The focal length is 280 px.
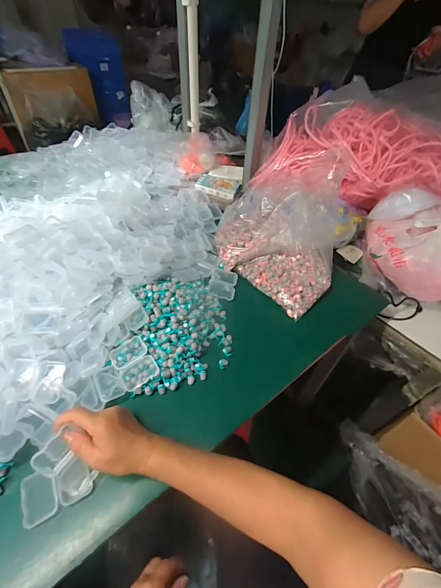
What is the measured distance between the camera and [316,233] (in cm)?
56.1

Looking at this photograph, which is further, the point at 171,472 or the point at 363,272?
the point at 363,272

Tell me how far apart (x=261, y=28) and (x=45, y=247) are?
607 millimetres

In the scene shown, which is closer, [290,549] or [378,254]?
[290,549]

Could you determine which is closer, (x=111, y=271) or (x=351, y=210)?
(x=111, y=271)

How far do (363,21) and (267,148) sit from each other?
1393 millimetres

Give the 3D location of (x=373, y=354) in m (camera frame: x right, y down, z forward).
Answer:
(0.413, 0.163, 0.751)

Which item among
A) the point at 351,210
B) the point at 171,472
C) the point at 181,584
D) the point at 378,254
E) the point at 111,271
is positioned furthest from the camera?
the point at 351,210

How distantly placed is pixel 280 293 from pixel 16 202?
62.5 cm

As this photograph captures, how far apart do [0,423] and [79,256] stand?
29.6cm

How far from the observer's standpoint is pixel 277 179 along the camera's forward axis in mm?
664

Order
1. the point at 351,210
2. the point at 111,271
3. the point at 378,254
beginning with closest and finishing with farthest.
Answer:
the point at 111,271
the point at 378,254
the point at 351,210

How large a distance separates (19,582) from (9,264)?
43.3 cm

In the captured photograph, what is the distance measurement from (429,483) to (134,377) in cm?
83.7

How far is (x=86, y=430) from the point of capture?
1.083 feet

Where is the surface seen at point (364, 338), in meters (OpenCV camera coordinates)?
(0.387, 0.120, 0.748)

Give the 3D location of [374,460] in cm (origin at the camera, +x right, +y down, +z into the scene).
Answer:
(45.1, 48.7, 81.3)

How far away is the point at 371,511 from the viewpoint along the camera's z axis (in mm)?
687

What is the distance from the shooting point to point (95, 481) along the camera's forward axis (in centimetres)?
36.0

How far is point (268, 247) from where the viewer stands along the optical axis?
1.976ft

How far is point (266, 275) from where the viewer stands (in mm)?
598

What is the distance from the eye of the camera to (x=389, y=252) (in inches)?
24.14

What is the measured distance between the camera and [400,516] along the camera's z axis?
25.72 inches
